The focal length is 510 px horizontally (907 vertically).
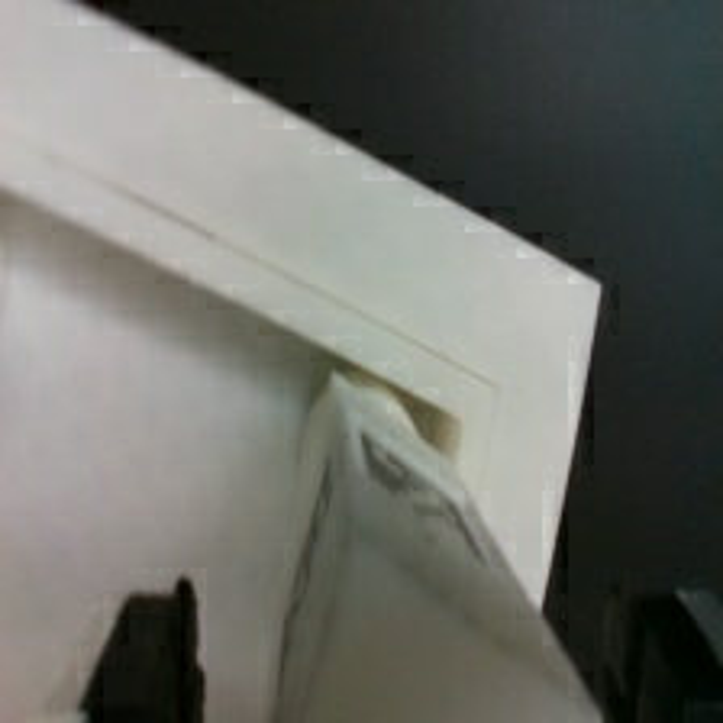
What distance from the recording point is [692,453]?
0.155 metres

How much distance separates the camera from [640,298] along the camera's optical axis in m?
0.150

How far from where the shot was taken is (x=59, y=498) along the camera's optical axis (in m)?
0.139

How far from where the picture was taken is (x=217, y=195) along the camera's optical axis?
0.365 ft

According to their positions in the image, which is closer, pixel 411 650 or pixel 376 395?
pixel 411 650

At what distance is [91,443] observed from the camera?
139mm

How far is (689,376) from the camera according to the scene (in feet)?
0.503

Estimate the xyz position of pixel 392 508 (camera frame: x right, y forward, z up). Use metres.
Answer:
(0.003, 0.070, -0.012)

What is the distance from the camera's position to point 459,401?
0.118m

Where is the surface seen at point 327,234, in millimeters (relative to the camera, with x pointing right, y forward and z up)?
(-9, 114, 15)

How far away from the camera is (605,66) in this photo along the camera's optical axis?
145 mm

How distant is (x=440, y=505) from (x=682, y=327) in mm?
106

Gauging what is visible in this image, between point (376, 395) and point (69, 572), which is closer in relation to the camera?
point (376, 395)

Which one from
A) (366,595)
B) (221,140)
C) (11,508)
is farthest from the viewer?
(11,508)

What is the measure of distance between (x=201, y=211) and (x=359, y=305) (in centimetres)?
3.6

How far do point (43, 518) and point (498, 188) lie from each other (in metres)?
0.136

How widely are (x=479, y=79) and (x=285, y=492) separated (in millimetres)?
85

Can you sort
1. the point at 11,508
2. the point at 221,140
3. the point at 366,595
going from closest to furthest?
the point at 366,595 < the point at 221,140 < the point at 11,508

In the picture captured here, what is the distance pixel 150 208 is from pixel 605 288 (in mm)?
123

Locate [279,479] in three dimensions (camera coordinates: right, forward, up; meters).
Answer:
(-0.025, 0.143, -0.019)

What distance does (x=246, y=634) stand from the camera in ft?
0.477

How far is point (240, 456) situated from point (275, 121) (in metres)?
0.056
